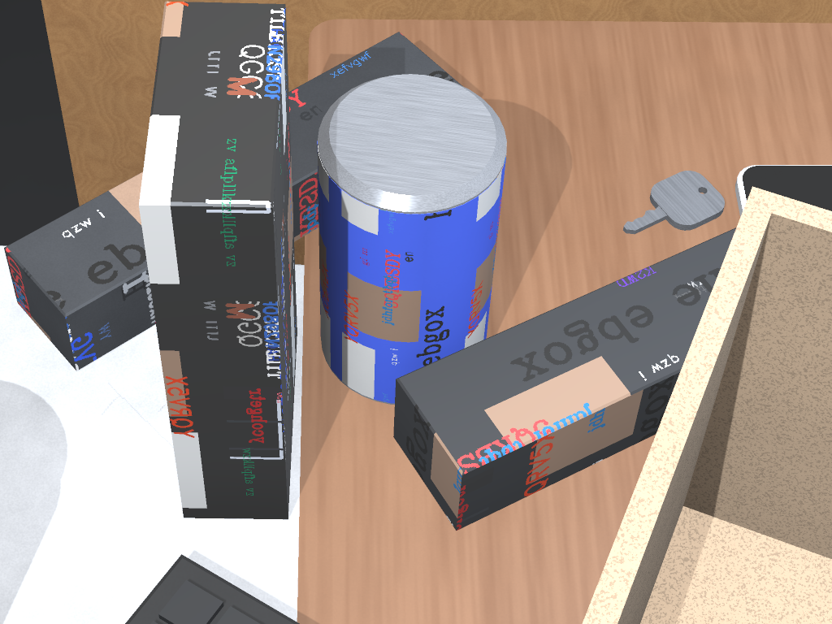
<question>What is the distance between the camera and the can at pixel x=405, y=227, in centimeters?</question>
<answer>58 cm</answer>
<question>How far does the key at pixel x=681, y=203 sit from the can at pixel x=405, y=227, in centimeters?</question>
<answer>19 cm</answer>
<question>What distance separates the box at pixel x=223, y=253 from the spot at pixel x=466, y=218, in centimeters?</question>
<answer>11 cm</answer>
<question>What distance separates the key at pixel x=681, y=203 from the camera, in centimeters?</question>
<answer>73 cm</answer>
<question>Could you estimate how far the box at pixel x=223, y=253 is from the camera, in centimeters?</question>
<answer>51 cm</answer>
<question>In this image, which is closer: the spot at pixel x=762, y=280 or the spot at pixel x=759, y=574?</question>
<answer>the spot at pixel x=762, y=280</answer>
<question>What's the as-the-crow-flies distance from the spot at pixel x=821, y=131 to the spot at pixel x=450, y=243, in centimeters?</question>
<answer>25 cm</answer>
